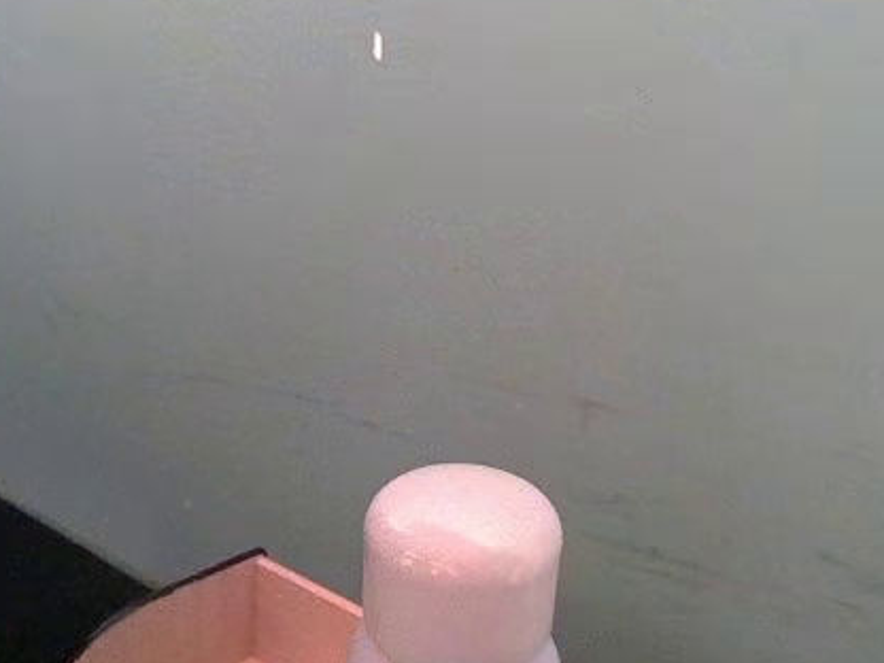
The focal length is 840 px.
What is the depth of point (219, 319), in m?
0.498
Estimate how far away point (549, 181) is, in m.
0.351
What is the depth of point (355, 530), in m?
0.474
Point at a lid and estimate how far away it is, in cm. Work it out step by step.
Pixel: (464, 538)
Endpoints: (364, 567), (557, 577)
Size in pixels = √((557 − 364)² + (577 − 567)²) = 193 px
True size ≈ 3.2 cm
Depth = focal length × true size / size in pixels = 840 × 3.2 / 193 = 13.9 cm
